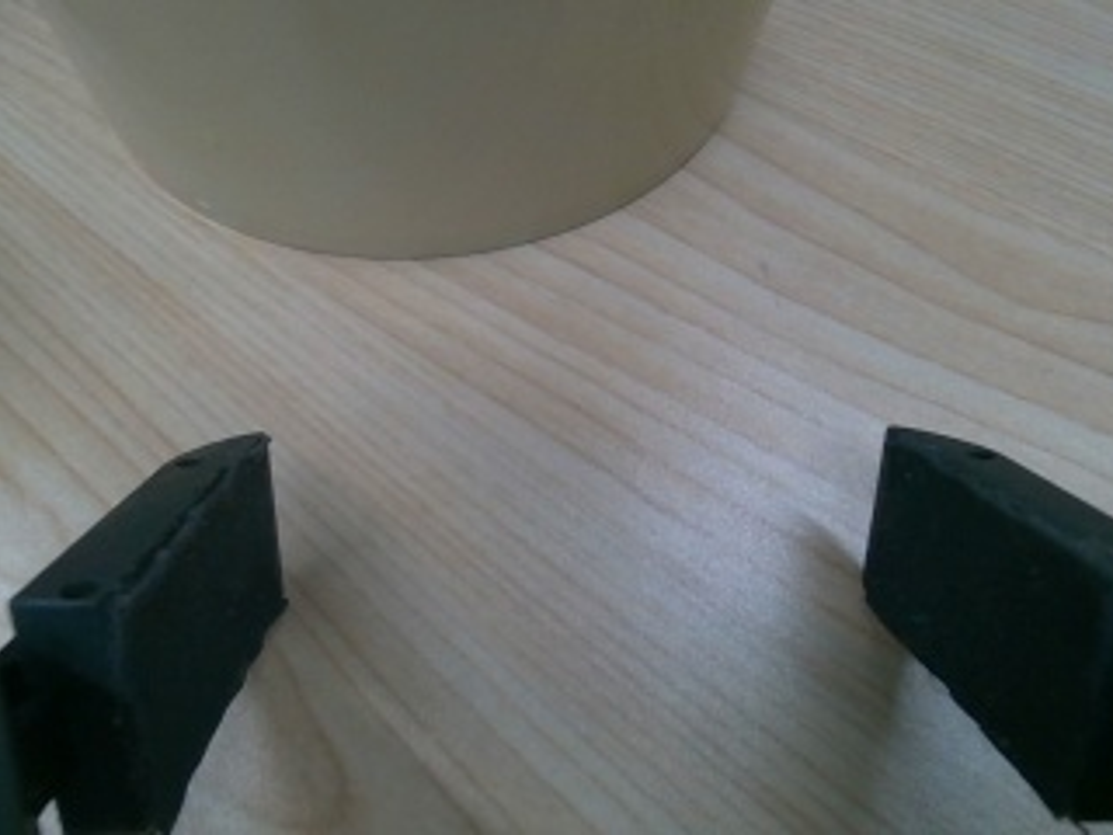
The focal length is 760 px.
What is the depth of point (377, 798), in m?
0.090
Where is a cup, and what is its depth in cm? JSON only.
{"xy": [380, 130], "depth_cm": 10.7}
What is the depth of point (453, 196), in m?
0.119
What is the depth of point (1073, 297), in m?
0.127
